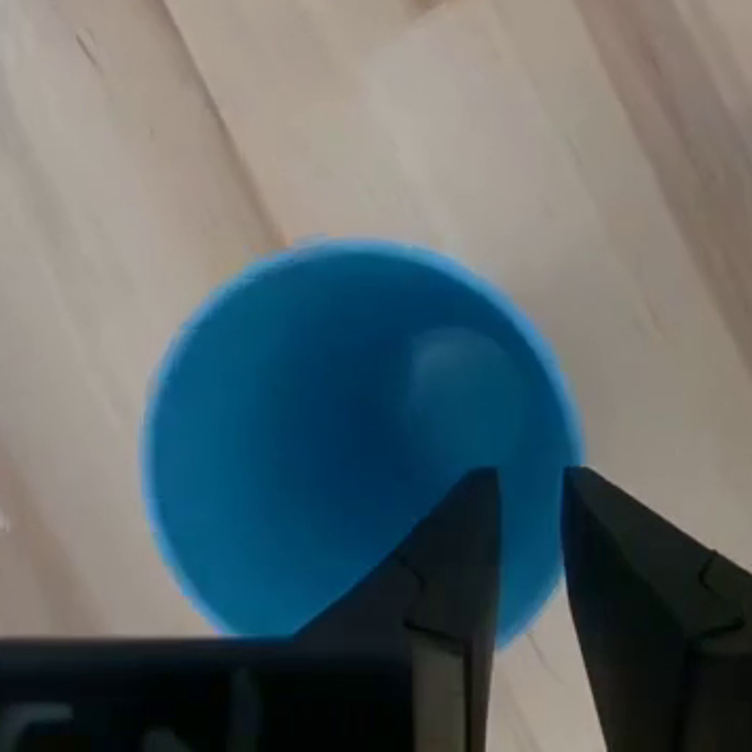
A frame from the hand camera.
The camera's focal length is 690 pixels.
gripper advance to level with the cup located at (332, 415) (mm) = 77
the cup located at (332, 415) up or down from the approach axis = down
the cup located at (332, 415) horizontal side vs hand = left
